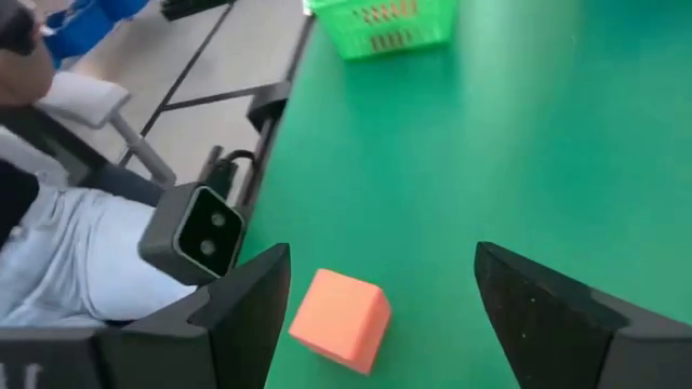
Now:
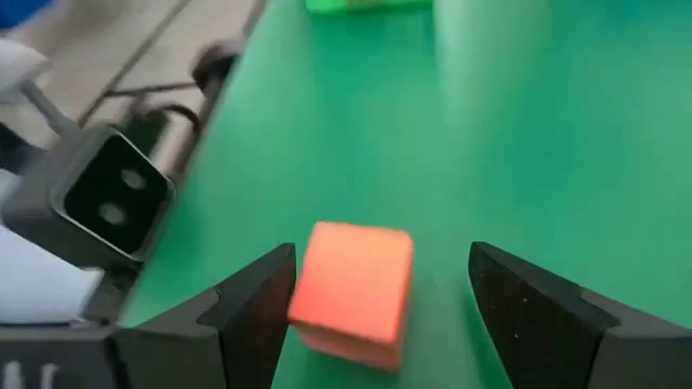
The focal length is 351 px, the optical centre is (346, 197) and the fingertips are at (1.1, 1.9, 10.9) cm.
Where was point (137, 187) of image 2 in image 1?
[220, 224]
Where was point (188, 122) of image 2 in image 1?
[249, 163]
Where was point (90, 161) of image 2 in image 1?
[190, 212]
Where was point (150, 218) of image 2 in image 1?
[230, 247]
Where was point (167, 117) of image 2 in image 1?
[234, 164]
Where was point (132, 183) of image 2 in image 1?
[217, 222]
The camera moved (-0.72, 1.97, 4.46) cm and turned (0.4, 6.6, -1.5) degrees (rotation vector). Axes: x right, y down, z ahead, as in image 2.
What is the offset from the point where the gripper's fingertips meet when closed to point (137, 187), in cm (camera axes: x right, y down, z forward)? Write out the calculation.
Same point in image 1: (220, 224)
Lens distortion: small
With the camera's turn undone = (220, 224) rotated by (-0.4, -6.6, 1.5) degrees = (171, 224)
Parallax in y = 224 − 187 = 37 px
Pixels from centre = 224 − 197 = 27 px
Depth = (focal length × move down − pixels from centre × move ahead) / parallax = (351 × 1.97 − 27 × 4.46) / 37 = (691.47 − 120.42) / 37 = 571.05 / 37 = 15.4 cm
Right of the camera = (x − centre x) × depth / focal length = (137 − 346) × 15.4 / 351 = -9.2 cm
Down from the camera = (y − centre y) × depth / focal length = (187 − 197) × 15.4 / 351 = -0.4 cm
Offset = (right, down, depth) − fingertips = (-9.2, -0.4, 15.4) − (1.1, 1.9, 10.9) = (-10.3, -2.3, 4.5) cm
If I closed now, would that point be between the fingertips? no
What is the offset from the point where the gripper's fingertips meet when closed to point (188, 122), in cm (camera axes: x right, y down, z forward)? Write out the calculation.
Same point in image 1: (249, 163)
Lens distortion: small
With the camera's turn undone = (249, 163) rotated by (-0.4, -6.6, 1.5) degrees = (205, 161)
Parallax in y = 161 − 122 = 39 px
Pixels from centre = 161 − 197 = -36 px
Depth = (focal length × move down − pixels from centre × move ahead) / parallax = (351 × 1.97 − (-36) × 4.46) / 39 = (691.47 − (-160.56)) / 39 = 852.03 / 39 = 21.8 cm
Right of the camera = (x − centre x) × depth / focal length = (188 − 346) × 21.8 / 351 = -9.8 cm
Down from the camera = (y − centre y) × depth / focal length = (122 − 197) × 21.8 / 351 = -4.7 cm
Offset = (right, down, depth) − fingertips = (-9.8, -4.7, 21.8) − (1.1, 1.9, 10.9) = (-10.9, -6.6, 10.9) cm
If I closed now, would that point be between the fingertips? no
